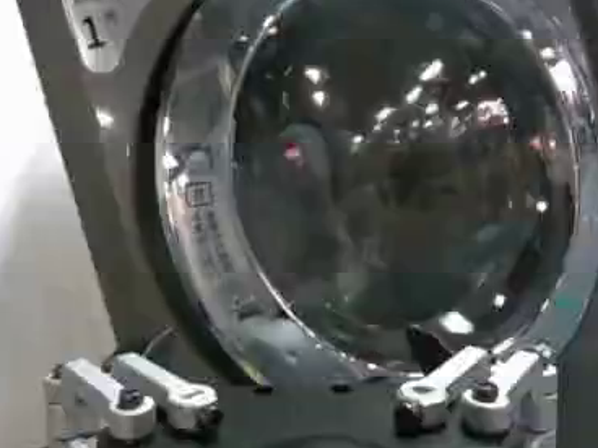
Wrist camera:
The range offset of the door at x=400, y=153 beyond point x=228, y=247 is 12.6 cm.
Seen from the camera, point x=212, y=320 lies at a depth of 47.9 cm.
Comparing point x=189, y=81 and point x=485, y=10, the smaller distance from the camera belongs to point x=189, y=81.
The z-distance from the camera to point x=47, y=72 is 49.6 cm.
As far as I can tell, point x=86, y=140 is 49.9 cm from the camera.
In this image, the depth of point x=236, y=322 is roughly 48.6 cm.
